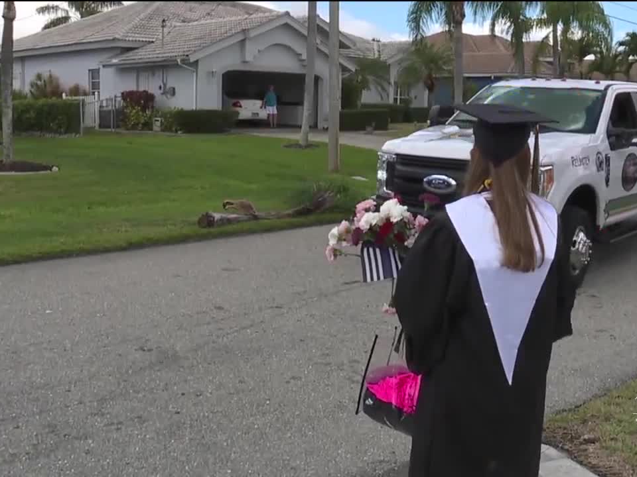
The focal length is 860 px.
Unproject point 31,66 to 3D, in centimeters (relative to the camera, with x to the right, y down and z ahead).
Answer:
(-1319, -792, 4004)

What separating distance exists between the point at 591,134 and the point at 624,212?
1102mm

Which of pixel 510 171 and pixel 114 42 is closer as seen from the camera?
pixel 510 171

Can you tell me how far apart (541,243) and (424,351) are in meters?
0.50

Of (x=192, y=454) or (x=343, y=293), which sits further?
(x=343, y=293)

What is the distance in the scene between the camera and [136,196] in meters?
13.9

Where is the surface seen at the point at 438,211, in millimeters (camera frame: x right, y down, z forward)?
(458, -105, 3243)

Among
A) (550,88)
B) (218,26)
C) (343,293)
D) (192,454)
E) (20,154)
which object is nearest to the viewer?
(192,454)

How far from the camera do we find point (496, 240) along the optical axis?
2.58 meters

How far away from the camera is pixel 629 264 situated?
32.1ft

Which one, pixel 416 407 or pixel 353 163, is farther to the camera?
pixel 353 163

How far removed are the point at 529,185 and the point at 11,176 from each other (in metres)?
14.5

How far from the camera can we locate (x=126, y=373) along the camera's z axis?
5.67m

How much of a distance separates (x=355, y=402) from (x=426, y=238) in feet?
9.14

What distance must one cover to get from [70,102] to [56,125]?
2.73 feet

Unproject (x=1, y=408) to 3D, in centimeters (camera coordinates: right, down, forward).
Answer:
(-183, 99, 505)

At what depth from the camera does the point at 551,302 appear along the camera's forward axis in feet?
8.97

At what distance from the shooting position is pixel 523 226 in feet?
8.47

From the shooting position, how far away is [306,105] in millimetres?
23270

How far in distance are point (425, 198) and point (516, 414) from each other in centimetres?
101

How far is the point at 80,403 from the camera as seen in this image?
5.15 meters

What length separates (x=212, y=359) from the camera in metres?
6.00

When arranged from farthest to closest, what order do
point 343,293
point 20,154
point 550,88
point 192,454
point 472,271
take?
point 20,154, point 550,88, point 343,293, point 192,454, point 472,271
